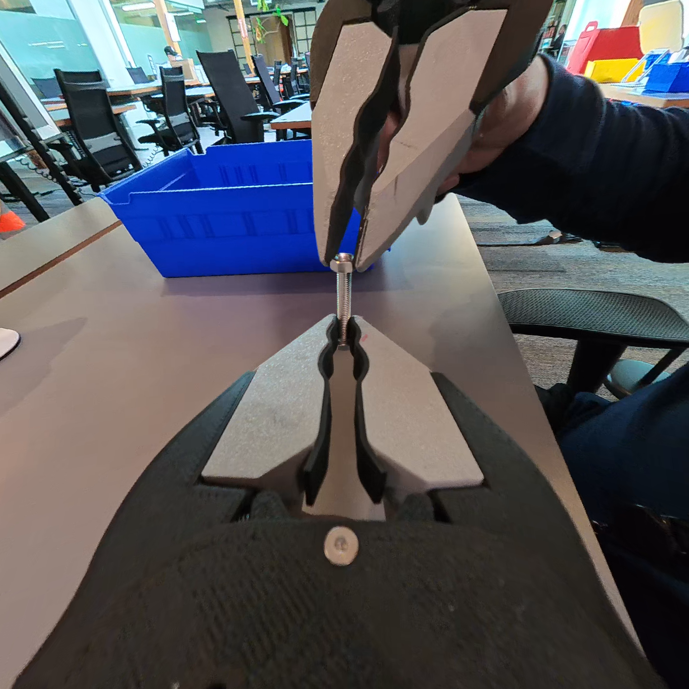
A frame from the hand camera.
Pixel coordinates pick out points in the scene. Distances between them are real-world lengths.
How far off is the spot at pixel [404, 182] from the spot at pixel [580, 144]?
197 mm
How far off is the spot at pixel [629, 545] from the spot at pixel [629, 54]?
3144 mm
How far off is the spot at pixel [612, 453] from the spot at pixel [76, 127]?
3271 mm
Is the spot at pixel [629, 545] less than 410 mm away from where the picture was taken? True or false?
true
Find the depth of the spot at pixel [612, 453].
238 mm
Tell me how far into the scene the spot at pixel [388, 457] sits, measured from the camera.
69 mm
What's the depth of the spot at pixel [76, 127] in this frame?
2078 mm
